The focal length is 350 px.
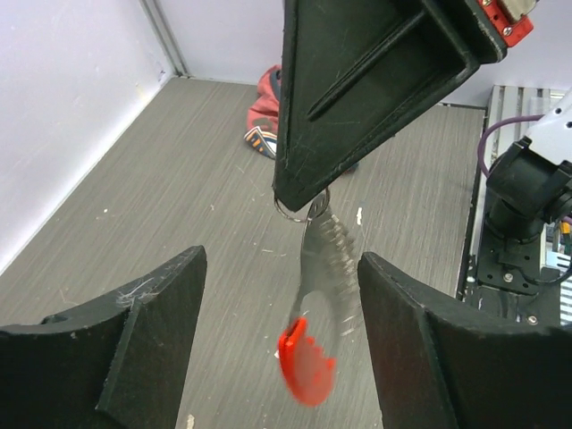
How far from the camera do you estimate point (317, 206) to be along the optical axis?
0.143 m

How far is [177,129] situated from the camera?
741mm

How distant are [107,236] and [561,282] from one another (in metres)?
0.678

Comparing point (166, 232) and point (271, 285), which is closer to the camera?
point (271, 285)

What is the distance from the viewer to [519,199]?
383 mm

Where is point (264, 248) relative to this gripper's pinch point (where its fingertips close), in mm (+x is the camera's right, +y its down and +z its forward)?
(-30, 32, 387)

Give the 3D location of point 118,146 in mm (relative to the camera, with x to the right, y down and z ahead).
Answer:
(-359, -150, 744)

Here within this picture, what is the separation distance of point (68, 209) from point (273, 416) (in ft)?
1.754

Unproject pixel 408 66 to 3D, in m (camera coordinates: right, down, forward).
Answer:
(0.041, -0.050, 0.116)

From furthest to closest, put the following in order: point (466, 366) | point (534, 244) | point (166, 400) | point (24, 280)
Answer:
1. point (24, 280)
2. point (534, 244)
3. point (166, 400)
4. point (466, 366)

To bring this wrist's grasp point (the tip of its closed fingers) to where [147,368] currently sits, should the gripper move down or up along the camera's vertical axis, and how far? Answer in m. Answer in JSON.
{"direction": "down", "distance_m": 0.020}

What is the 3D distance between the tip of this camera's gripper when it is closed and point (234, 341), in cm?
35.2

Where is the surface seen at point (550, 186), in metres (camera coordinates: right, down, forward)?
(0.273, -0.031, 0.357)

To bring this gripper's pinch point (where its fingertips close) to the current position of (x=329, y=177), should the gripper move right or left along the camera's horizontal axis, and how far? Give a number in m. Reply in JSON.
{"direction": "right", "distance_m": 0.018}

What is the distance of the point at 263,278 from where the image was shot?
1.665ft

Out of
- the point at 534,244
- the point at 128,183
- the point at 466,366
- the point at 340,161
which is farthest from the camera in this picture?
the point at 128,183

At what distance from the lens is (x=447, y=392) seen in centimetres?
6.6

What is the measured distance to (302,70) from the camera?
11.9cm

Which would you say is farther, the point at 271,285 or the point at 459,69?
the point at 271,285

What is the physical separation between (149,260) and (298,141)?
1.626 feet

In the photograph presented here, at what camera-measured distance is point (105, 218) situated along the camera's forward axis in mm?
630

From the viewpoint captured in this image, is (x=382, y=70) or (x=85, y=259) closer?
(x=382, y=70)

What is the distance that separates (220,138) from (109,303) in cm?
64.3

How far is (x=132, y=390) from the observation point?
0.249 feet

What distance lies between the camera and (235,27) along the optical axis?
2.455 feet

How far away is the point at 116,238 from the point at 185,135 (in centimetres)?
25.5

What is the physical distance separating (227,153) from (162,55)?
386 millimetres
